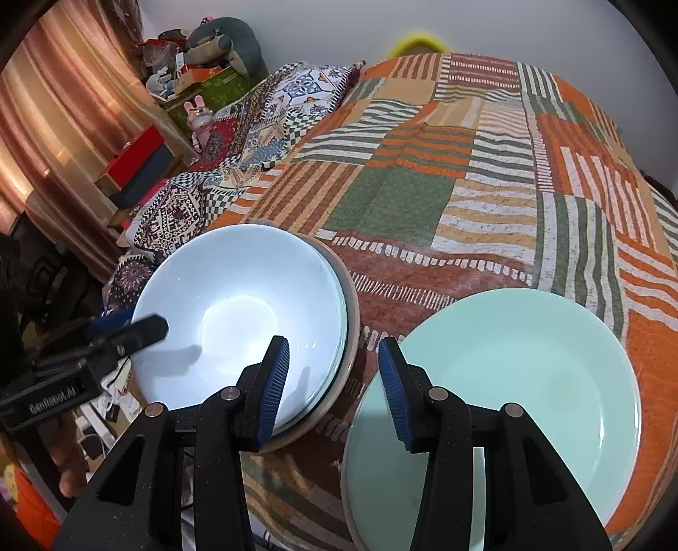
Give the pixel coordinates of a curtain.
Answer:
(64, 106)

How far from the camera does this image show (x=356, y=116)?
43.8 cm

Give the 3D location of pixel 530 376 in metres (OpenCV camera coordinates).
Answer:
(0.116, 0.055, 0.113)

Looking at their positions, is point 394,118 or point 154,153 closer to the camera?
point 394,118

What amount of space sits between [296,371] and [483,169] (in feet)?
0.844

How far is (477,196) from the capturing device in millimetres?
206

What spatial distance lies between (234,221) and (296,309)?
20.6cm

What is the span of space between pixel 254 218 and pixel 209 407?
26.5cm

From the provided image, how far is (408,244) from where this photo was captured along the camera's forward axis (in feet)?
0.660

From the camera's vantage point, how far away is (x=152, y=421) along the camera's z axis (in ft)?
0.186

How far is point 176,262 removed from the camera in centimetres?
16.5

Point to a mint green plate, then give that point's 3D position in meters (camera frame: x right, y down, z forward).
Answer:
(509, 382), at (0.101, 0.057, 0.117)

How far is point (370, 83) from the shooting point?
488mm

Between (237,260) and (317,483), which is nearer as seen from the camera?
(317,483)

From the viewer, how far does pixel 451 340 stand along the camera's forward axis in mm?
133

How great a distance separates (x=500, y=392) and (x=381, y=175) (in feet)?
0.769

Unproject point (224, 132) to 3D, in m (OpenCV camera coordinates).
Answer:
(-0.338, -0.470, 0.677)

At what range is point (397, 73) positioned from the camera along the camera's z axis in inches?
18.76

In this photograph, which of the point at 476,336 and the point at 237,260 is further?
the point at 237,260
